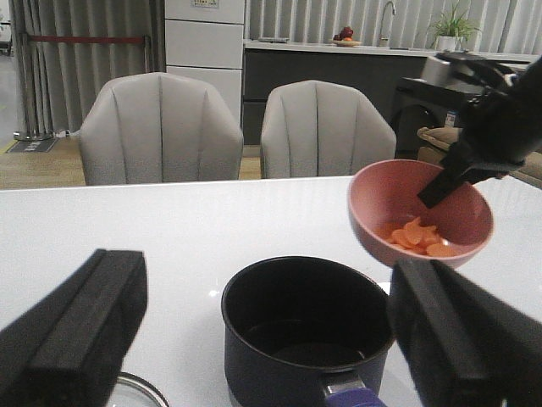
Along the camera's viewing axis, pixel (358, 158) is 145.0 cm out.
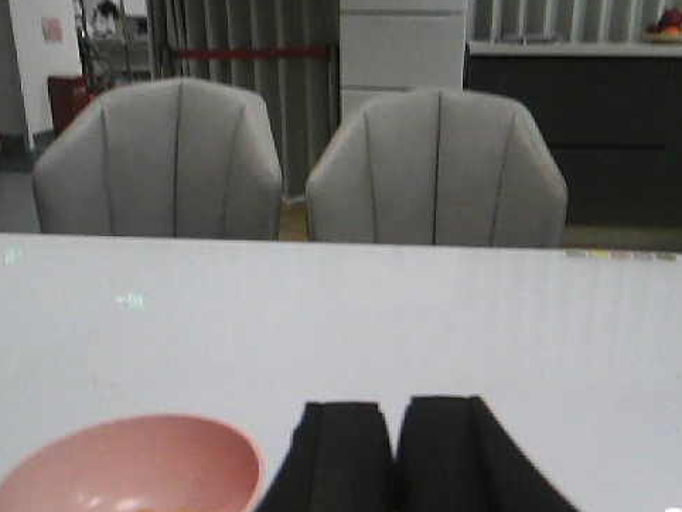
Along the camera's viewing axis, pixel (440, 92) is 137.2 cm out.
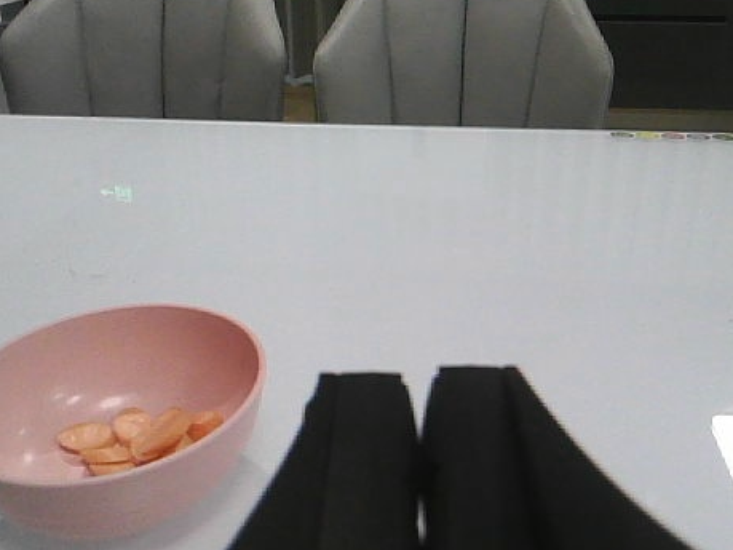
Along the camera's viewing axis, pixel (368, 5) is 125.6 cm out.
